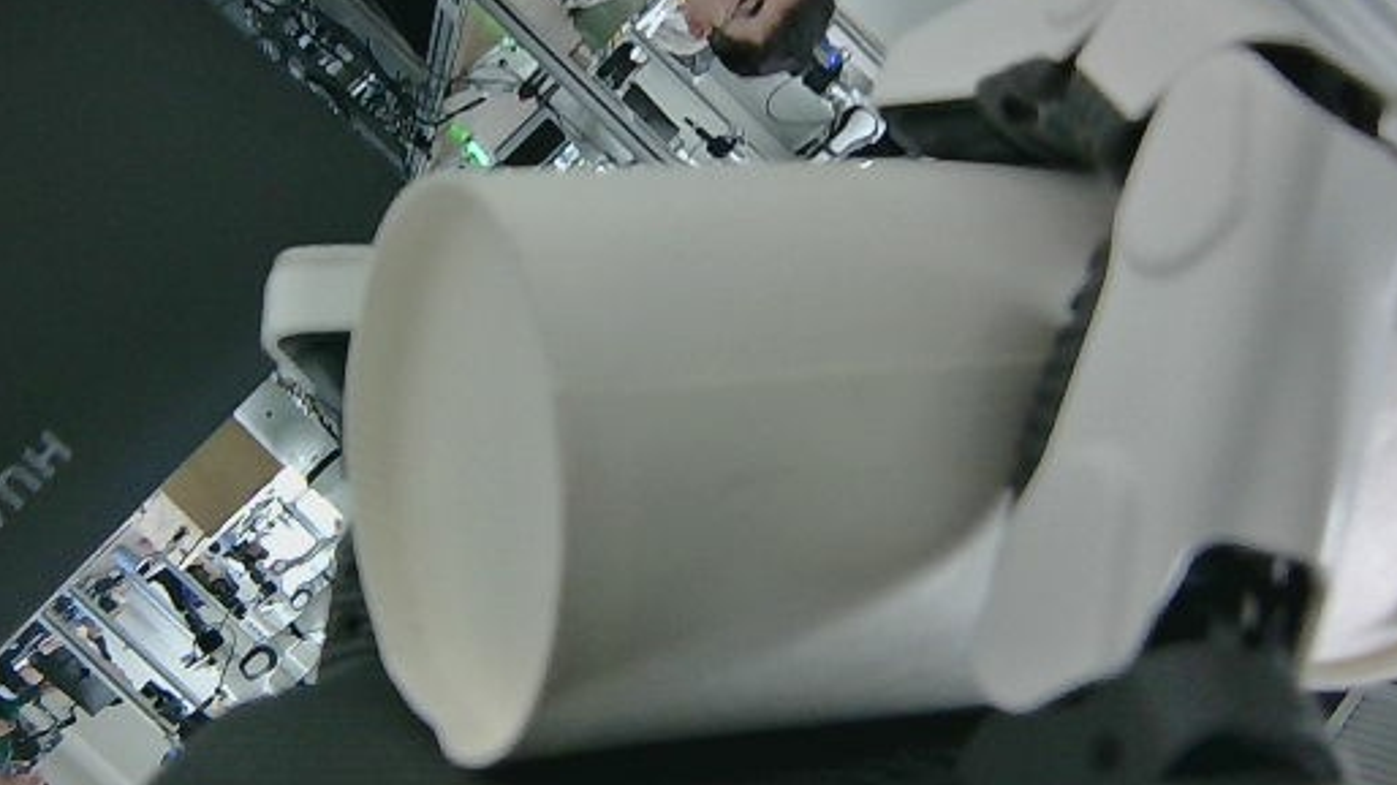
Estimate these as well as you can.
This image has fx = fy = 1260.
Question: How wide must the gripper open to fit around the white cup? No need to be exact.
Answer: Around 0.07 m, I'd say.

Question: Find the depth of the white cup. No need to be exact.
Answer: Its depth is about 0.11 m.

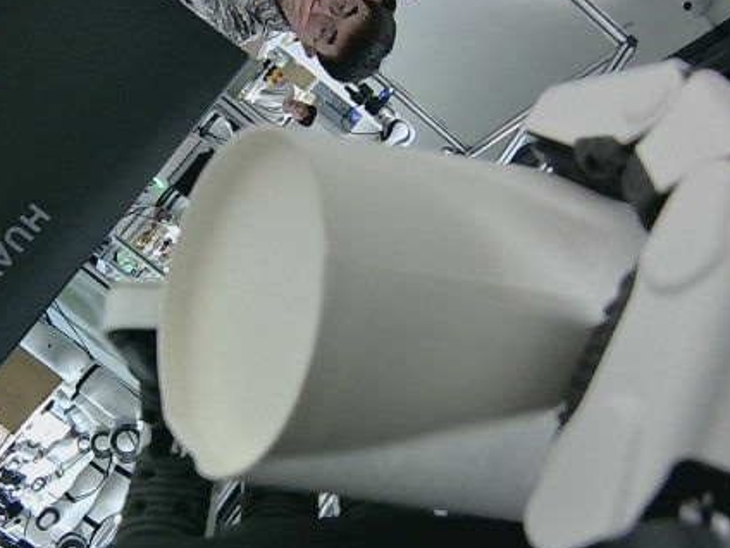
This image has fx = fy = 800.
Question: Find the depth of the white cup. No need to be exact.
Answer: Its depth is about 0.10 m.

